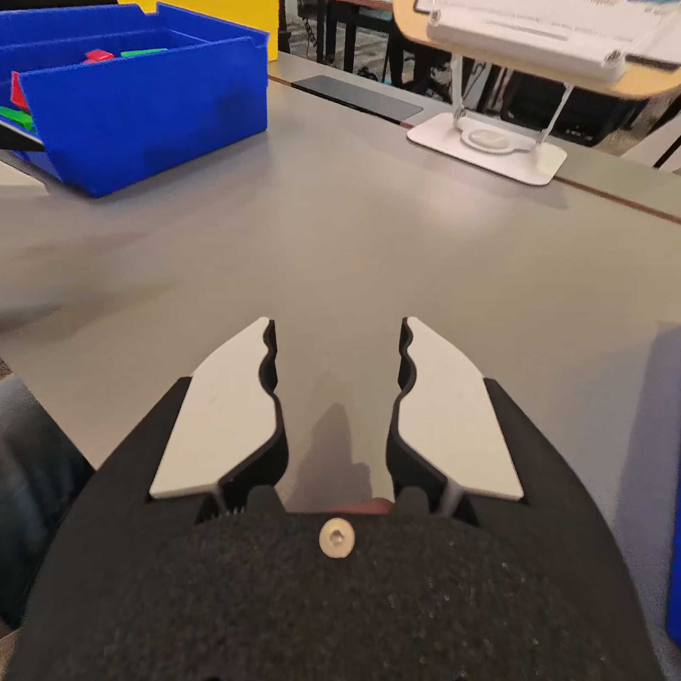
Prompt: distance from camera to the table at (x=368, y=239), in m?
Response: About 0.300 meters.

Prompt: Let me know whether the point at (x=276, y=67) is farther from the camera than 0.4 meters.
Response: Yes.

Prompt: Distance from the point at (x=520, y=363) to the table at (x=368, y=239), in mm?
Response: About 183 millimeters.

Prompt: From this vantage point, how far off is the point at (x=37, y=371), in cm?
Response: About 19.0 centimeters.

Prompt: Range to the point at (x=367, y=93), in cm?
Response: About 56.9 centimeters.

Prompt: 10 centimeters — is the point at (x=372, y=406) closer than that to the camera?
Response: No.

